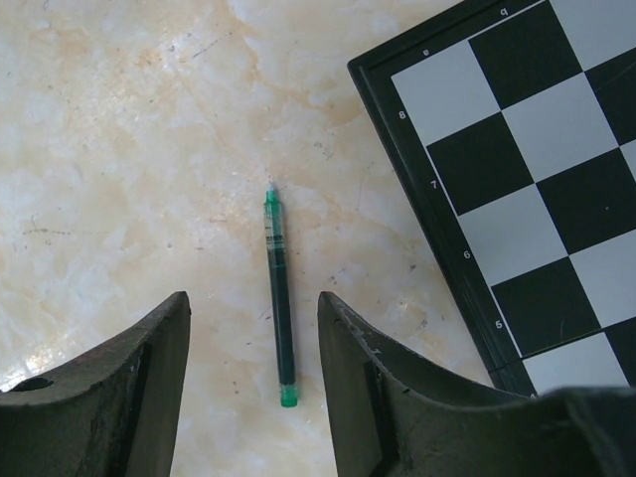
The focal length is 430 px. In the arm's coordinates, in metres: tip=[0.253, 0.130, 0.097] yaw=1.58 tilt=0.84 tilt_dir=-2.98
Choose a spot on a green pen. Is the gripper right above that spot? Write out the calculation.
Green pen: at (275, 247)
Where the gripper would land: (281, 273)
Error right in the image ~ -0.003 m
Error up in the image ~ 0.014 m
Image right, in the arm's axes = (cos(yaw), sin(yaw)) = (cos(1.58), sin(1.58)) = (-0.009, 1.000)
Image up, in the arm's axes = (-sin(yaw), cos(yaw)) = (-1.000, -0.009)
Move = error right * image right + error up * image up = -0.003 * (-0.009, 1.000) + 0.014 * (-1.000, -0.009) = (-0.014, -0.003) m
Target = tip + move = (0.253, 0.130) + (-0.014, -0.003) = (0.239, 0.127) m
Distance to move = sqrt((-0.014)**2 + (-0.003)**2) = 0.014 m
Lined up (within 0.02 m)? 0.014 < 0.02, so yes
